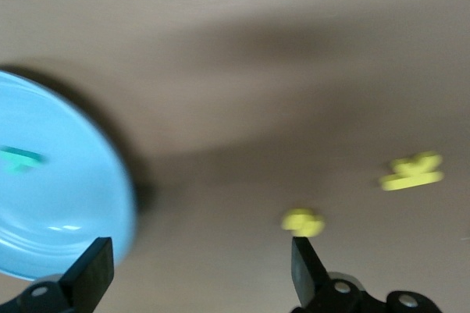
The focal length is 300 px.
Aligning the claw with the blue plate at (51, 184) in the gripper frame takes one hundred thirty-four millimetres left and eight millimetres up.
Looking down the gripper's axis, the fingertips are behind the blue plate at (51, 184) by eighty-nine millimetres.
